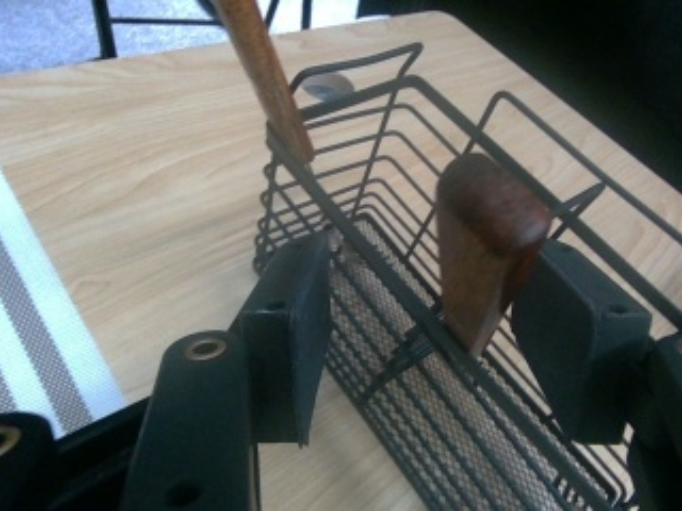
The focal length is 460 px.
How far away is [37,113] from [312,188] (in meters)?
0.257

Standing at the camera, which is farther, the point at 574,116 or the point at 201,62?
the point at 574,116

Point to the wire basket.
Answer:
(484,384)

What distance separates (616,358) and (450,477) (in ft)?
0.580

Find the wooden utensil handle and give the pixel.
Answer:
(482, 250)

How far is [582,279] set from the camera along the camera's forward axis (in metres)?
0.081

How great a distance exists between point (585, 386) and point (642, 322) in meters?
0.014

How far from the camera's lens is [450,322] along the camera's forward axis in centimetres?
12.4

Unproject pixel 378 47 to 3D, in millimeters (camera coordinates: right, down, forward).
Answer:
(39, -212, 470)

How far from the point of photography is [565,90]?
1241 mm

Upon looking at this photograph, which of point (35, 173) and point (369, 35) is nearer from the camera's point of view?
point (35, 173)

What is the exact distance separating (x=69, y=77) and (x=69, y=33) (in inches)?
48.67

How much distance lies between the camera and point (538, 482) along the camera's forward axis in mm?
233

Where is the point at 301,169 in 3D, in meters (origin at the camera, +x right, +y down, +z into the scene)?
(-0.014, -0.031, 0.167)

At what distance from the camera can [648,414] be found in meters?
0.067

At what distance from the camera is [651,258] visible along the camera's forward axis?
0.367 meters

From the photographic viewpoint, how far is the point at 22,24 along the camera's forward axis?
132.7 cm

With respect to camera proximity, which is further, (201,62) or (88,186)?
(201,62)

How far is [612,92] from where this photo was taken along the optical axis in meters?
1.145
